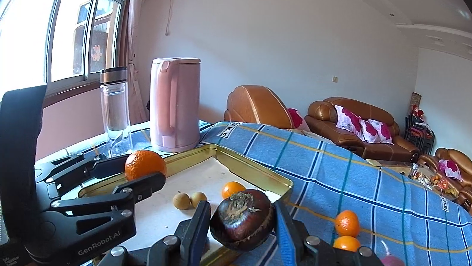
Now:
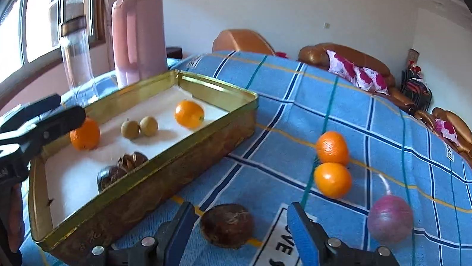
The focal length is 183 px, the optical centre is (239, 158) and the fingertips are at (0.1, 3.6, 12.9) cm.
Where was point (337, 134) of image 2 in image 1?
[352, 213]
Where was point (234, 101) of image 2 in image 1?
[270, 183]
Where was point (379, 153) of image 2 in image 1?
[382, 220]
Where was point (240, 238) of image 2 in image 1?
out of view
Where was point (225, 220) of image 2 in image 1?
out of view
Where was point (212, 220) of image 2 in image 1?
out of view
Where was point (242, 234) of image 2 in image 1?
out of view
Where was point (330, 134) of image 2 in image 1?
[346, 213]
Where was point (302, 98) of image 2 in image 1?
[322, 175]
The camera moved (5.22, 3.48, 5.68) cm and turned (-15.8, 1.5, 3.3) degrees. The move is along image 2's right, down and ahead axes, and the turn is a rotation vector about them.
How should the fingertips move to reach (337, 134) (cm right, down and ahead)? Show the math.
Same point in image 1: (352, 213)
Lens distortion: too large to triangulate
Depth ≈ 18.9 cm
Right of the camera ≈ 11.3 cm
Down from the camera ≈ -2.7 cm
From the fingertips = (right, down, depth) - fingertips = (11.3, -2.7, 18.9) - (0.1, 3.6, 12.9) = (11.2, -6.3, 6.0) cm
Is that point where the fingertips would close? no
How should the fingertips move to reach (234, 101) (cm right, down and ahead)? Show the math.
Same point in image 1: (270, 183)
Lens distortion: small
With the camera's turn undone = (270, 183) rotated by (15.8, -1.5, -3.3) degrees = (265, 131)
Shift in x = 265 - 234 = 31 px
Pixels from centre = 265 - 239 = 26 px
Depth = (focal length · move right - pixels from centre · move ahead) / shift = (183 · 5.22 - 26 · 5.68) / 31 = (955.26 - 147.68) / 31 = 807.58 / 31 = 26.1 cm
Right of the camera ≈ -0.8 cm
Down from the camera ≈ -8.3 cm
From the fingertips = (right, down, depth) - fingertips = (-0.8, -8.3, 26.1) - (0.1, 3.6, 12.9) = (-0.9, -11.9, 13.2) cm
Is that point where the fingertips would close? no
